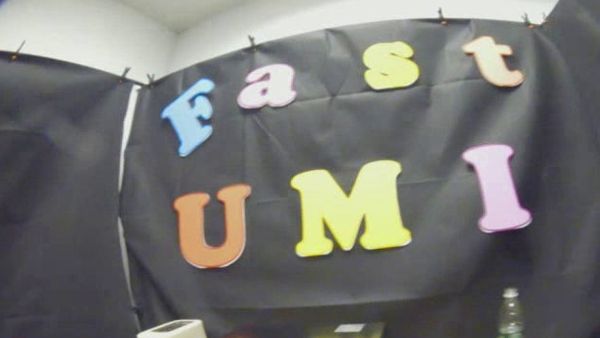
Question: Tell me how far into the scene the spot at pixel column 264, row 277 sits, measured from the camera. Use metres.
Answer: Roughly 0.938 metres from the viewpoint.

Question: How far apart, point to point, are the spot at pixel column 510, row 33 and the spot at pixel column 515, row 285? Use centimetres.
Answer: 120.3 centimetres

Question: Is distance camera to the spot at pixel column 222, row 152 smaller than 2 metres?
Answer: yes

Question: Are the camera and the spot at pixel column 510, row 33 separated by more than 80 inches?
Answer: no

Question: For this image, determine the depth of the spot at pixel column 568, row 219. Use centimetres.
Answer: 65.0 centimetres or so.

